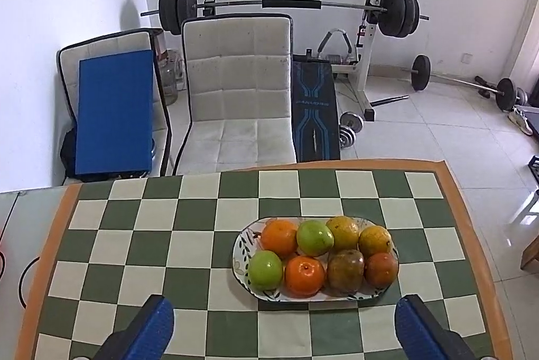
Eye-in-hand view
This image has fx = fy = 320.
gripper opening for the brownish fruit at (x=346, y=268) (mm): 55
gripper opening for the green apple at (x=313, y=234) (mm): 56
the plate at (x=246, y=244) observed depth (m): 0.541
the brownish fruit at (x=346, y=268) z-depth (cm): 46.5
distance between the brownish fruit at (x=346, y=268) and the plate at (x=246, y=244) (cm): 17.4
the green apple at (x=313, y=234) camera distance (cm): 48.1
